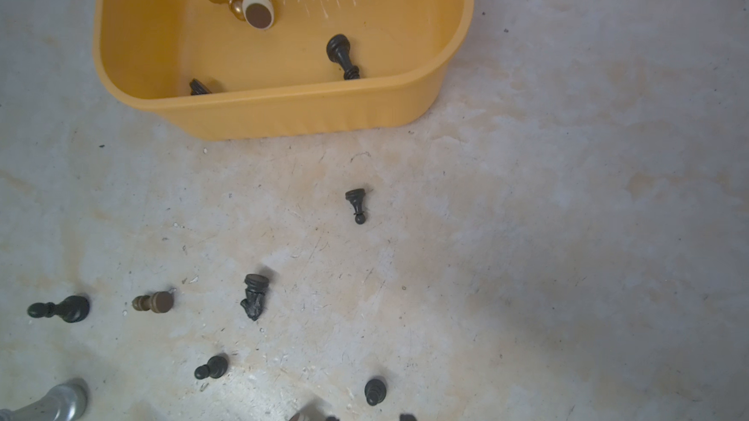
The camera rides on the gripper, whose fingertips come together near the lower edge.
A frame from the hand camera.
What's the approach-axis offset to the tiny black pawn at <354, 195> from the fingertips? 14.7 cm
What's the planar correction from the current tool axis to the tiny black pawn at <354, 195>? 1.4 cm left, 2.8 cm up
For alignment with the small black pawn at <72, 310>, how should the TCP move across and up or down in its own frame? 24.1 cm left, 5.3 cm down
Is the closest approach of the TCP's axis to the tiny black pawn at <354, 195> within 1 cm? no
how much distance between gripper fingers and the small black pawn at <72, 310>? 27.6 cm
